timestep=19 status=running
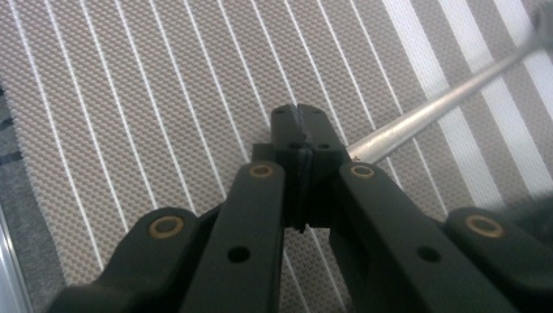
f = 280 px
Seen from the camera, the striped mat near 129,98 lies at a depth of 0.10 m.
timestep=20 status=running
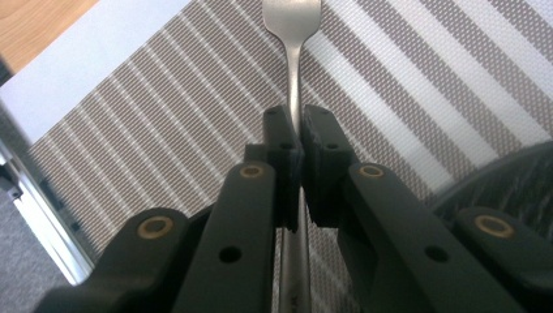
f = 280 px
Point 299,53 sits 0.13 m from the camera.
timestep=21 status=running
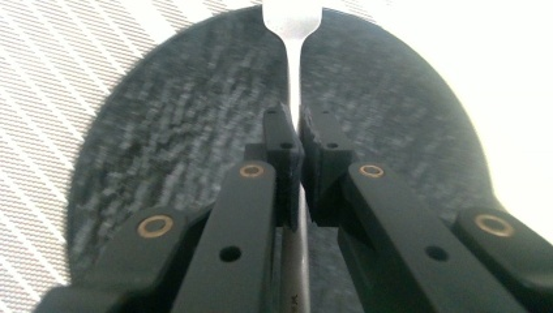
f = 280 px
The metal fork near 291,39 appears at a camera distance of 0.13 m.
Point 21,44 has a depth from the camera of 0.14 m.
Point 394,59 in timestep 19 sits 0.11 m from the camera.
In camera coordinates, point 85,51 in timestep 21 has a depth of 0.14 m.
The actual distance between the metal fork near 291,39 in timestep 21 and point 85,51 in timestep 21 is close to 0.11 m.
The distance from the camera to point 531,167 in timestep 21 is 0.18 m.
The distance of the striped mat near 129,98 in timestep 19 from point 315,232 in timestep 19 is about 0.08 m.
